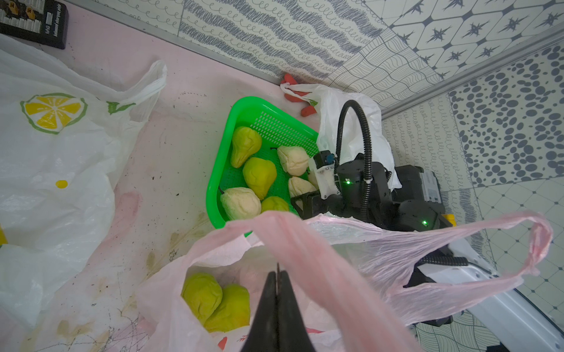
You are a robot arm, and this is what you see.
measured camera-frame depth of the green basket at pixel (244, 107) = 39.0 cm
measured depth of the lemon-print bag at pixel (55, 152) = 24.9 cm
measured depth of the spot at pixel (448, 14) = 45.3 cm
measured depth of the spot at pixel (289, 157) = 47.2 cm
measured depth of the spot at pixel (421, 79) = 67.3 cm
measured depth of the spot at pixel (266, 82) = 56.2 cm
